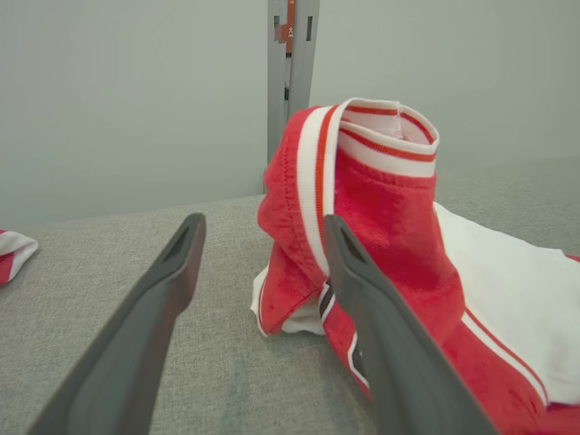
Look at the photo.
Could you check if the cushion seen at (207, 363) is closer to the camera than 4 inches?
(A) Yes (B) No
Answer: B
Could you check if the shirt seen at (393, 241) is closer to the camera than 5 inches?
(A) No (B) Yes
Answer: A
Could you check if the spot at (154, 340) is closer to the camera than 4 inches?
(A) No (B) Yes
Answer: B
Could you check if the spot at (34, 150) is closer to the camera than 7 inches?
(A) Yes (B) No
Answer: B
Could you check if the spot at (284, 298) is closer to the camera than 5 inches?
(A) No (B) Yes
Answer: A
Could you check if the spot at (399, 30) is closer to the camera than 30 inches?
(A) No (B) Yes
Answer: B
How far is the spot at (486, 310) from me, looking through this camera?
(A) 4.2 inches (B) 7.5 inches
Answer: B
Which one is less deep in the scene, the spot at (545, 208) or the spot at (55, 187)?
(A) the spot at (545, 208) (B) the spot at (55, 187)
Answer: A
